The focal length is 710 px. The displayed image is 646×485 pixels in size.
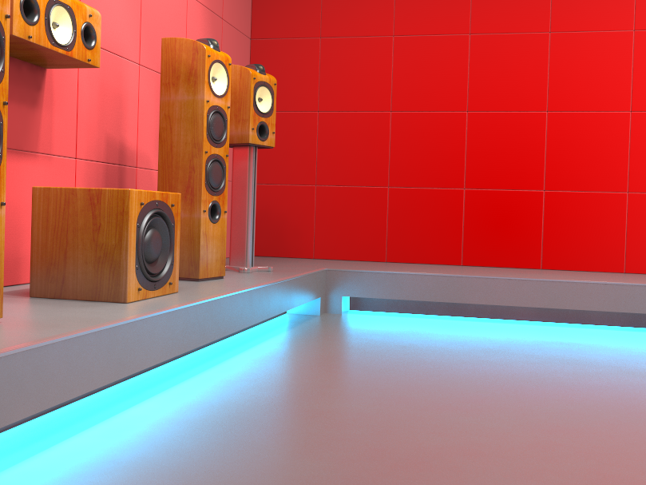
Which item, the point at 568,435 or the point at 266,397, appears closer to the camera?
the point at 568,435

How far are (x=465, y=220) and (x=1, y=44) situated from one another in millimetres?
3302

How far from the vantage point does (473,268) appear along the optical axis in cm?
440

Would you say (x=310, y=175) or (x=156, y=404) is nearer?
(x=156, y=404)

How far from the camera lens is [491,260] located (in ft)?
14.8

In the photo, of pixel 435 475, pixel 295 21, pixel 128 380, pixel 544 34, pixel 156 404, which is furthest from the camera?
pixel 295 21

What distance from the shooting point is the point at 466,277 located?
12.4 ft

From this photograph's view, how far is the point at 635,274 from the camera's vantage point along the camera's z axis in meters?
4.26

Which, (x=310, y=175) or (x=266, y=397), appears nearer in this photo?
(x=266, y=397)

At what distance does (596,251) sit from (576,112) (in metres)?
0.88

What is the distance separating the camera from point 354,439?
175 centimetres

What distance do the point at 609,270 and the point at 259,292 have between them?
250 centimetres

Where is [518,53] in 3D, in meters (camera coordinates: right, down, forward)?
(1.25, -1.20, 4.45)

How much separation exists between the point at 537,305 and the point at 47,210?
8.15ft

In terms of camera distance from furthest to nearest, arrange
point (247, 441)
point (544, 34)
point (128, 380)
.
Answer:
point (544, 34) → point (128, 380) → point (247, 441)

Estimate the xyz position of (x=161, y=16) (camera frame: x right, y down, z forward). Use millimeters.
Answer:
(-829, -1163, 3655)

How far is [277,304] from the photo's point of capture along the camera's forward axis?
315 cm

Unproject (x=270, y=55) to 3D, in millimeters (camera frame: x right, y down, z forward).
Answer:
(-362, -1285, 4863)

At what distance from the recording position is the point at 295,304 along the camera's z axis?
3.43 m

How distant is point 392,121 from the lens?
184 inches

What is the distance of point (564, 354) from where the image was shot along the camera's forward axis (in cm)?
293

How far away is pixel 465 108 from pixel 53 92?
2636 mm

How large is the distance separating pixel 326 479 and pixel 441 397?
0.78 metres
